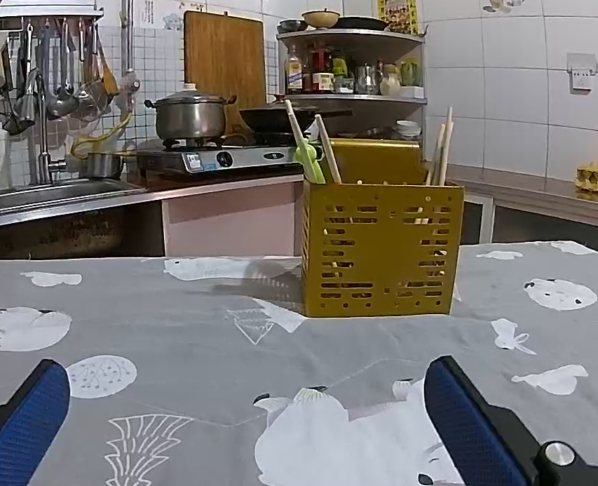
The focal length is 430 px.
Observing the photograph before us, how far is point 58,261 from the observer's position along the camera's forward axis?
51.5cm

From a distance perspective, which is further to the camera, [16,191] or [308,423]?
[16,191]

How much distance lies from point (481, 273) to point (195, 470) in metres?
0.433

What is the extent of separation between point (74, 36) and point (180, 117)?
54.3 cm

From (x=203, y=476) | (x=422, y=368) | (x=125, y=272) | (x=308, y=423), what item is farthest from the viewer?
(x=125, y=272)

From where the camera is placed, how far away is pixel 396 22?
2106 mm

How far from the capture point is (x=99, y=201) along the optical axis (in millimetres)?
1004

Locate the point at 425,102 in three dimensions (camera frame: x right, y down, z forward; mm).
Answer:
(667, -717, 2092)

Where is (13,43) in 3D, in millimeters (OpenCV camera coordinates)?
(-971, -707, 1154)

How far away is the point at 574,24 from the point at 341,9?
136.7cm

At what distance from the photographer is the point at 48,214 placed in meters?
0.916

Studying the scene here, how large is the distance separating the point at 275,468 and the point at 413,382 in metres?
0.132

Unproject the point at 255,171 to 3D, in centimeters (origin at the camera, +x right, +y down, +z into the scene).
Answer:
(-14.5, -24.2, 145.2)

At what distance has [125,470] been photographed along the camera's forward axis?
0.203 m

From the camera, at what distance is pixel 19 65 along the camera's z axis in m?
1.186

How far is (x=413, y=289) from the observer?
421 mm

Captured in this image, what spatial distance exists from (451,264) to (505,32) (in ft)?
6.009

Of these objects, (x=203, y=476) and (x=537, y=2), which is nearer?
(x=203, y=476)

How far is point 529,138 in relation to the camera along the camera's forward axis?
1760 millimetres

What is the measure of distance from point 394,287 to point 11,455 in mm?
382

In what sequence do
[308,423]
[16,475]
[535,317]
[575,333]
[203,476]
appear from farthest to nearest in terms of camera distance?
[535,317] → [575,333] → [308,423] → [203,476] → [16,475]

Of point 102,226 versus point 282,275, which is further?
point 102,226

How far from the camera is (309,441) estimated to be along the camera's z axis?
0.797 ft
